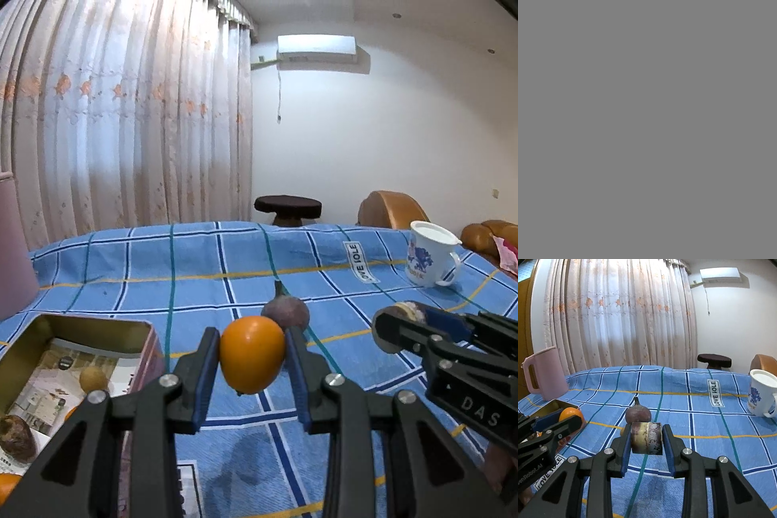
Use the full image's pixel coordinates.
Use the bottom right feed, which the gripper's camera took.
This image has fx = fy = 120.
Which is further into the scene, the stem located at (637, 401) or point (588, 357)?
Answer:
Point (588, 357)
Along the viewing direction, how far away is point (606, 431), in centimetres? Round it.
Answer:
Approximately 23cm
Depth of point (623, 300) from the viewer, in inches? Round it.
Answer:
Approximately 43in
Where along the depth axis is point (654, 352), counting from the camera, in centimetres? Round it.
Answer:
Approximately 152cm
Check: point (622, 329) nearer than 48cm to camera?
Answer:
Nope
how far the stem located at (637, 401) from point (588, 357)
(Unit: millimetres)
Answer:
Approximately 1023mm
